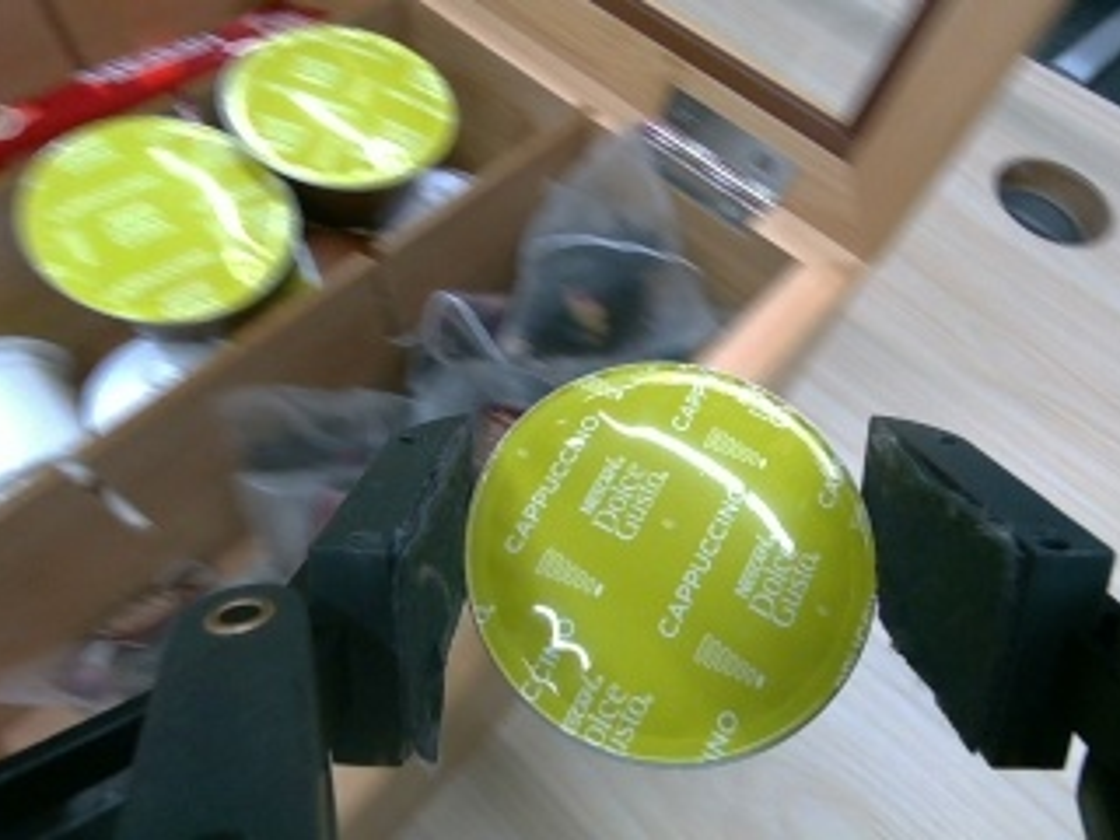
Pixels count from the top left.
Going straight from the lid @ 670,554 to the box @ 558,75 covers 15.5 cm.
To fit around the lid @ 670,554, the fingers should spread 4.5 cm.
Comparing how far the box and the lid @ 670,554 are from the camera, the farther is the box.
